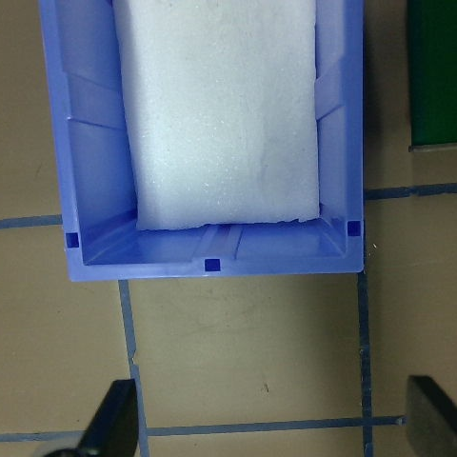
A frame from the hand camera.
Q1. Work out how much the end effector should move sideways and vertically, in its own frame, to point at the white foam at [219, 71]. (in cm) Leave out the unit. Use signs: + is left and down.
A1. +2.7, -16.7

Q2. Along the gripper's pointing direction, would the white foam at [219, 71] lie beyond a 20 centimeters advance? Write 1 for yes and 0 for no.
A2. 1

